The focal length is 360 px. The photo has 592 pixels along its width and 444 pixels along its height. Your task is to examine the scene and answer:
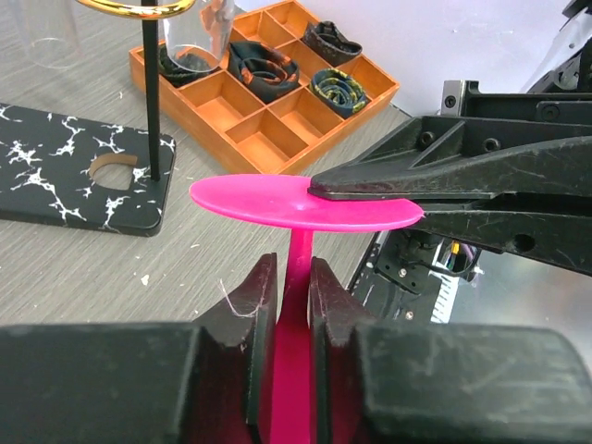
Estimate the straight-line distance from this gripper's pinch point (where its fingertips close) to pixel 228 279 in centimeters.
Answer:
26.9

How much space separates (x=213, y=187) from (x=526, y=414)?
0.12m

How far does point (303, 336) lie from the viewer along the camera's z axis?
12.7cm

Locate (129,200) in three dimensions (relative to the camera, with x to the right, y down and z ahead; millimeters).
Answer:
(-182, -25, 396)

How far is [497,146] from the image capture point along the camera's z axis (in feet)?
0.49

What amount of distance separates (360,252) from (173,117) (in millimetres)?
310

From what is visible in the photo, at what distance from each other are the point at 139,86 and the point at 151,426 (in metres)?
0.56

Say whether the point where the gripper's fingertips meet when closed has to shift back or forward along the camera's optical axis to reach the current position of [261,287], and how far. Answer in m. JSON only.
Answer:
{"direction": "back", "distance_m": 0.043}

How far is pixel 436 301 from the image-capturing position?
47.2 centimetres

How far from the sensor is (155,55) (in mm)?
283

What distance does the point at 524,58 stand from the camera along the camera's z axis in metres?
0.57

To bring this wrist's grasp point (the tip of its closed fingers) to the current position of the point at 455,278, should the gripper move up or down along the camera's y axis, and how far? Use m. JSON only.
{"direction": "down", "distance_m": 0.061}

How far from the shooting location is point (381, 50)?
0.67m

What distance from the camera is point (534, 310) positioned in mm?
517

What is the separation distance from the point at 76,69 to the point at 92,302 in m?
0.33

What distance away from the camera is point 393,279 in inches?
18.24

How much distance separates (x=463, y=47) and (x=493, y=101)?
530 mm

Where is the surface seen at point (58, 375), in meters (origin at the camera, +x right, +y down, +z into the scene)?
(-0.021, 0.013, 0.031)

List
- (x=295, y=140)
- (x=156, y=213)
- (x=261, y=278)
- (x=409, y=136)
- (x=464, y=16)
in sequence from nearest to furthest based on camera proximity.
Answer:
(x=261, y=278)
(x=409, y=136)
(x=156, y=213)
(x=295, y=140)
(x=464, y=16)

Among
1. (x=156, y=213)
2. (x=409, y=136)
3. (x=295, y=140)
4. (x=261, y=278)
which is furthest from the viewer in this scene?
(x=295, y=140)

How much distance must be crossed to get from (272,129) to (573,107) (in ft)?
1.33

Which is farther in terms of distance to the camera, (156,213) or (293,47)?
(293,47)

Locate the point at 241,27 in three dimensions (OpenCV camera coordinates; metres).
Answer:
(-0.090, -0.325, 0.597)

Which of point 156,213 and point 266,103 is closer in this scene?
point 156,213

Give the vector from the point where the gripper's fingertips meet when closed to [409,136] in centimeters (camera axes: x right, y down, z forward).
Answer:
(5.6, -5.8, 2.1)

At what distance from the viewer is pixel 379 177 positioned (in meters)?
0.13

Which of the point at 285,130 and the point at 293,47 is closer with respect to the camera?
the point at 285,130
